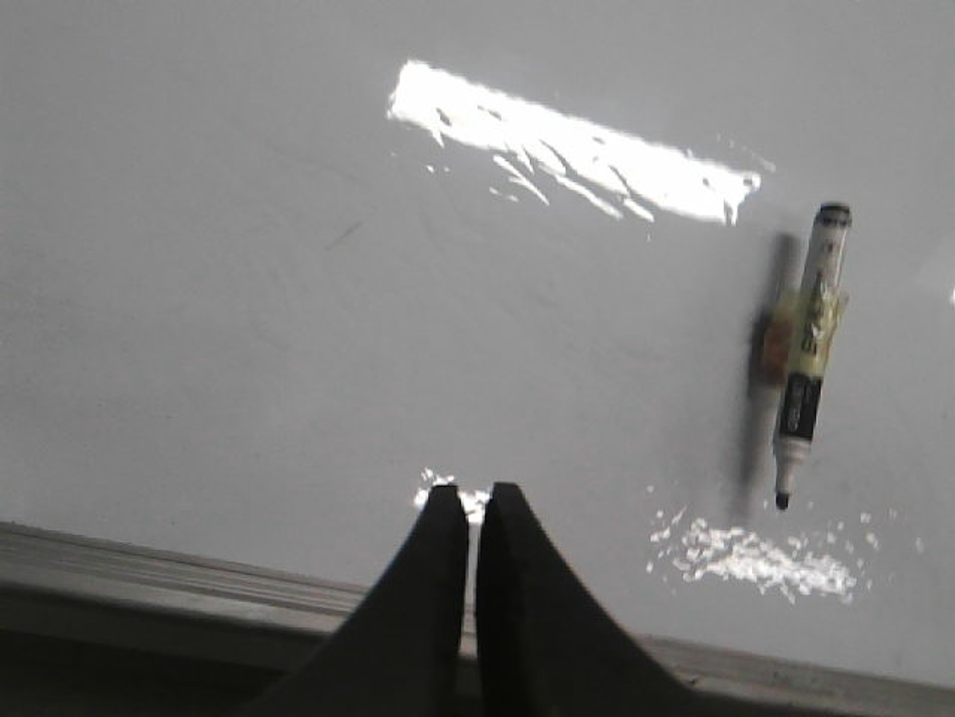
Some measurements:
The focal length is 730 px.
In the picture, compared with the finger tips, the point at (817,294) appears higher.
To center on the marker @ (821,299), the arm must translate right.
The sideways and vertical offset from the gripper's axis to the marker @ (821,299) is 143 millimeters to the right and 23 millimeters down.
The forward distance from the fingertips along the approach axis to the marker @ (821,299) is 189 millimeters.
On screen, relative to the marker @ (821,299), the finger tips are lower.
